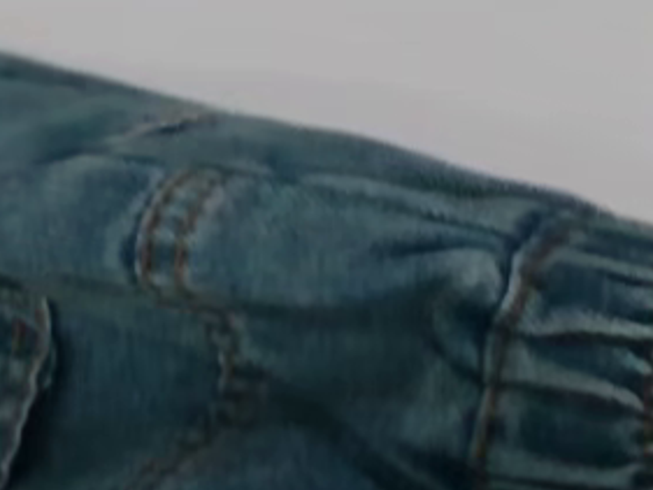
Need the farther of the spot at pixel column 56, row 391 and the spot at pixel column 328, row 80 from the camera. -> spot at pixel column 328, row 80
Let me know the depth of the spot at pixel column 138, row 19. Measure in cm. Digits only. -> 34.3
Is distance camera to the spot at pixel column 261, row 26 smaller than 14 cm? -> No
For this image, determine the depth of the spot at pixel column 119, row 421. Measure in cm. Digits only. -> 25.4
